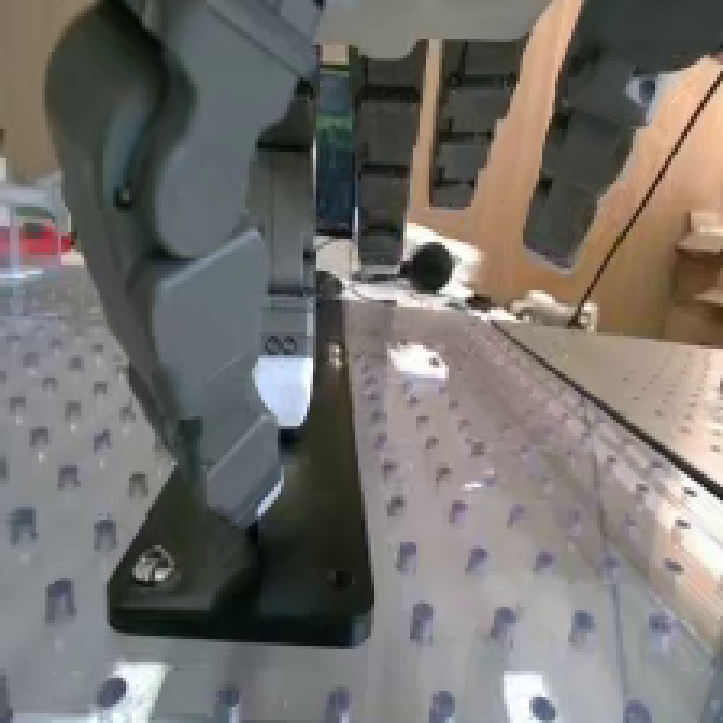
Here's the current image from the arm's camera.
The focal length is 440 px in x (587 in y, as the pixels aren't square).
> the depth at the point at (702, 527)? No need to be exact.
19 centimeters
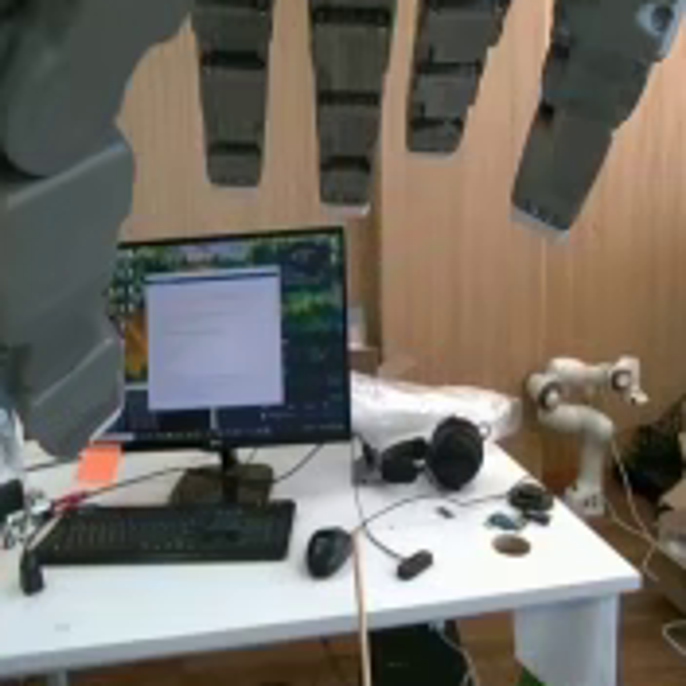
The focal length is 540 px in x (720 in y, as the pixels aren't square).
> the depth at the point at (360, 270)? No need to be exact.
282 centimeters
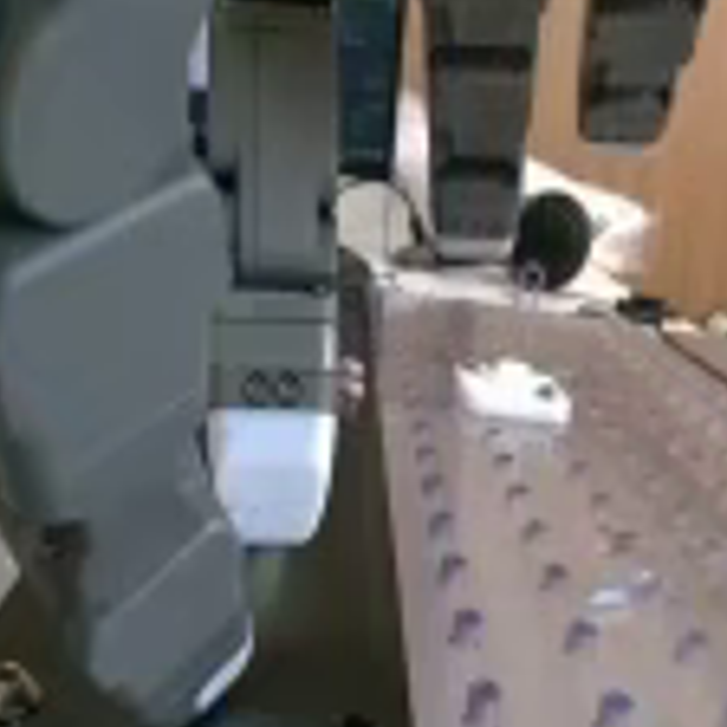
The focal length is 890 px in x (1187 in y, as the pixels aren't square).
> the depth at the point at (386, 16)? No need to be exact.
115 centimeters
